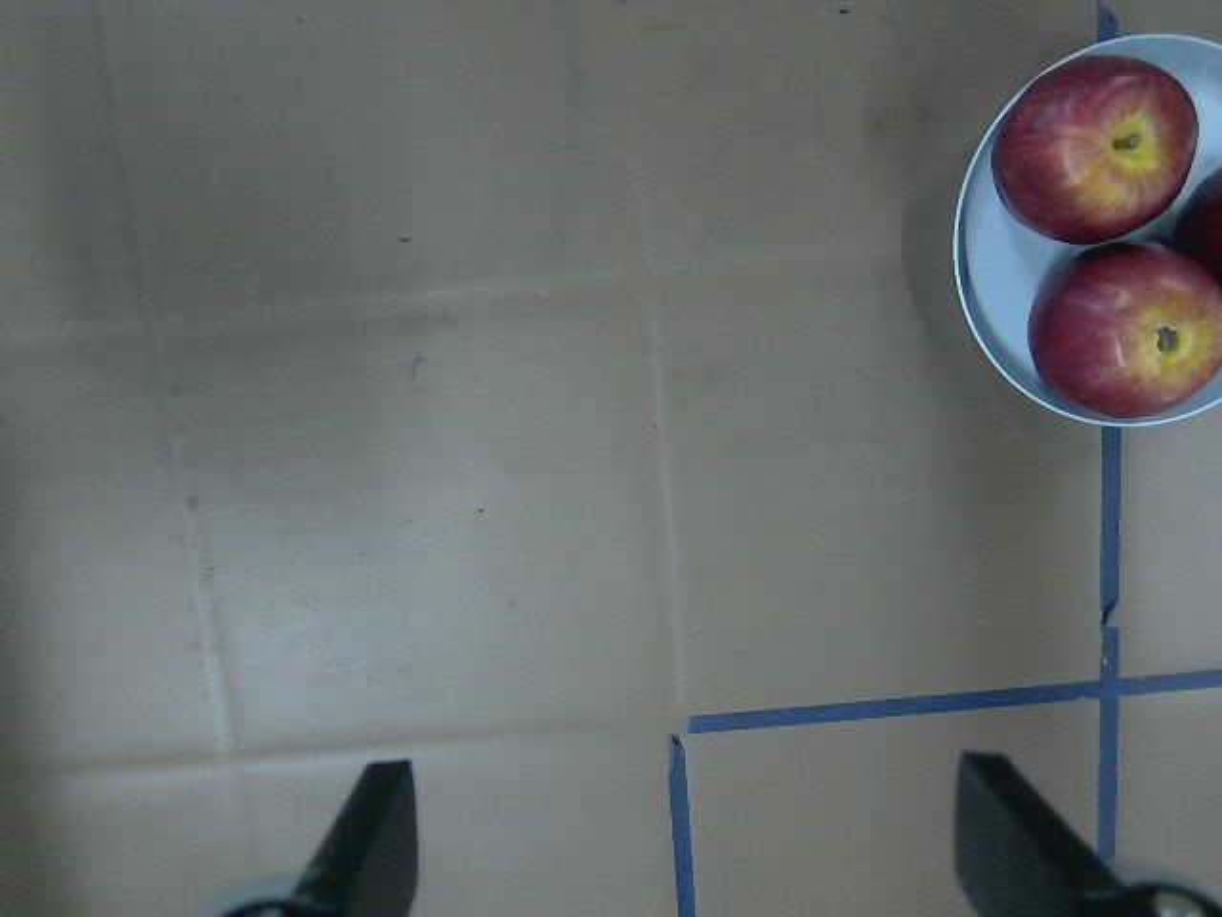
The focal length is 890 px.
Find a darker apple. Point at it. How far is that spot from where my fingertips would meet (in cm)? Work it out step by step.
Where the fingertips would meet: at (680, 780), depth ≈ 16.0 cm
Darker apple: at (1096, 142), depth ≈ 36.4 cm
Ahead = object depth - fingertip depth = 36.4 - 16.0 = 20.4 cm
Right of the fingertips ≈ 18.7 cm
Down from the fingertips ≈ -18.9 cm
Total distance = sqrt(ahead^2 + right^2 + down^2) = sqrt(20.4^2 + 18.7^2 + (-18.9)^2) = 33.5 cm
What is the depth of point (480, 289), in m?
0.440
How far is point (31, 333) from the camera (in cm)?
44.1
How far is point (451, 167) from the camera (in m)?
0.431
